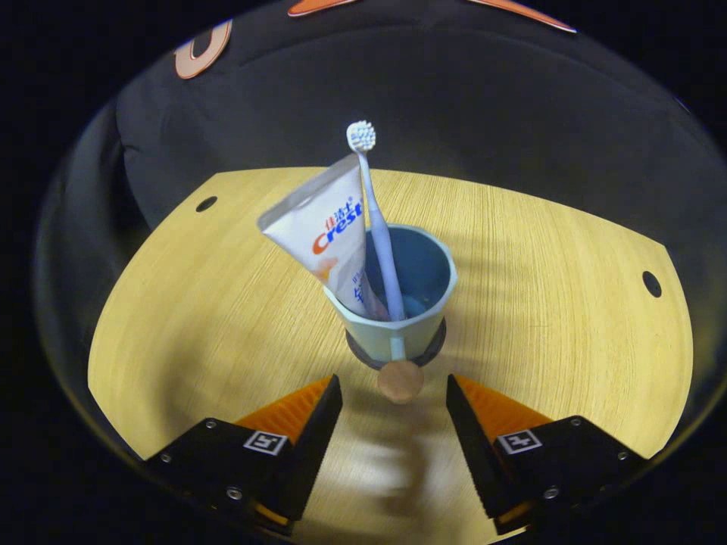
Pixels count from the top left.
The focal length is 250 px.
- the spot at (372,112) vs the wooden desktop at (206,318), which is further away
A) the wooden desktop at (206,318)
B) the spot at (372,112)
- A
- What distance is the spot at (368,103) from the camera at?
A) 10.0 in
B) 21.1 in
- A
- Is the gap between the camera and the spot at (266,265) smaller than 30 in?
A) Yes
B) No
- A
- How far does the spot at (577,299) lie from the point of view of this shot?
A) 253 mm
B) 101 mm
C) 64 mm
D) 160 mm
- A
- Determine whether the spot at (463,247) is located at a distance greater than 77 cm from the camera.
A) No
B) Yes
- A
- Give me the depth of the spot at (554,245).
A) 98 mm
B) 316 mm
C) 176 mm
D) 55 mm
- B
